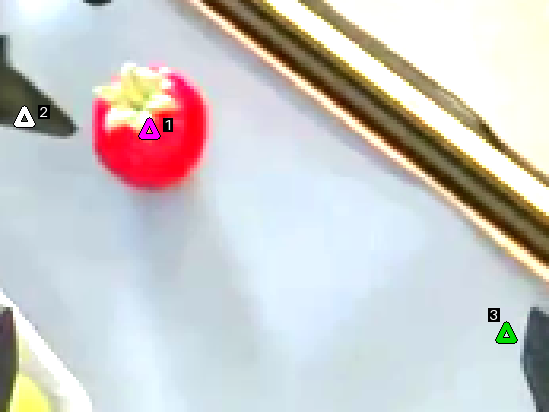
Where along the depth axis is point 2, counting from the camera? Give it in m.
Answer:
0.309 meters
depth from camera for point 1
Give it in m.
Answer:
0.417 meters
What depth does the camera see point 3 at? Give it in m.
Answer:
0.467 meters
